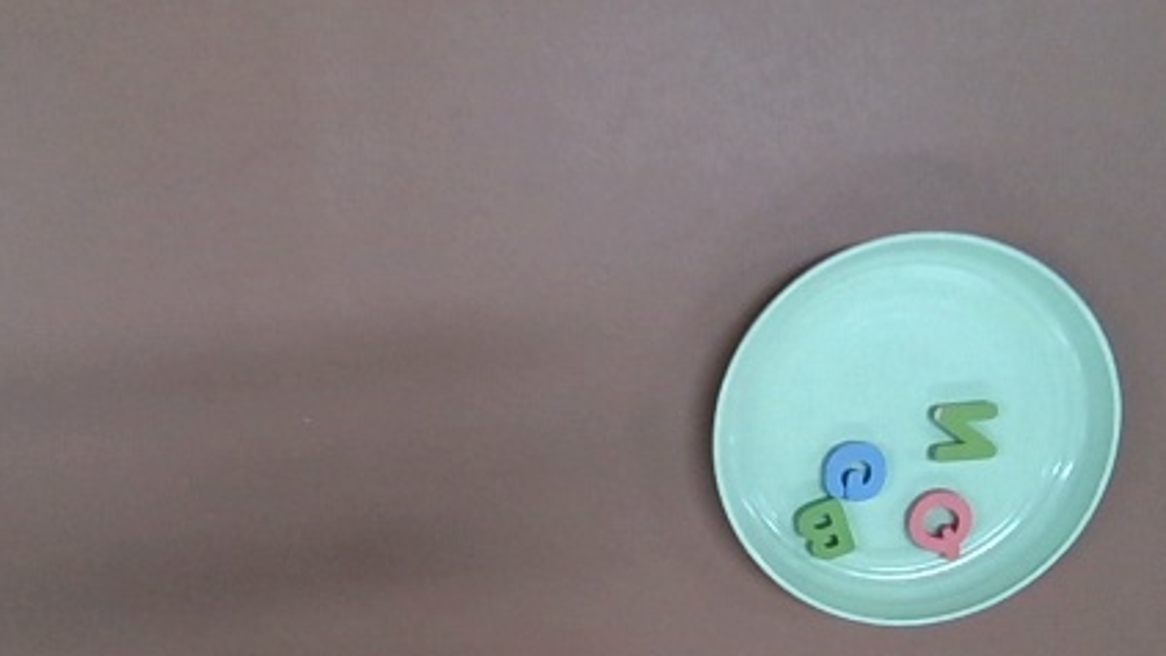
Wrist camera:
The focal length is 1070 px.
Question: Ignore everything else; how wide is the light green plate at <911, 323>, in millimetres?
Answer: 202 millimetres

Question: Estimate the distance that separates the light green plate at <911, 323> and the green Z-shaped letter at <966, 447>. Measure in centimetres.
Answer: 7.1 centimetres

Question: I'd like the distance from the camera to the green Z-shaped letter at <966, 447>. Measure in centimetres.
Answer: 54.6 centimetres

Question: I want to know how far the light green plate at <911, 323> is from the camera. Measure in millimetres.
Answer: 534 millimetres

